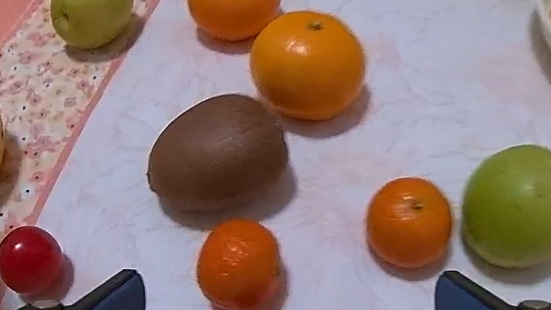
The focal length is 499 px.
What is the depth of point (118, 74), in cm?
28.8
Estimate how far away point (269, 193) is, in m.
0.232
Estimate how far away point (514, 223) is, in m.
0.179
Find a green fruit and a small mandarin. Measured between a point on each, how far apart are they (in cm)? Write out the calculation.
Green fruit: pixel (521, 206), depth ≈ 17.7 cm
Small mandarin: pixel (238, 263), depth ≈ 17.8 cm
Difference in the image plane ≈ 11.0 cm
Depth difference = 17.8 - 17.7 = 0.1 cm
Straight-line distance = √(difference in the image plane² + depth difference²) = √(11.0² + 0.1²) = 11.0 cm
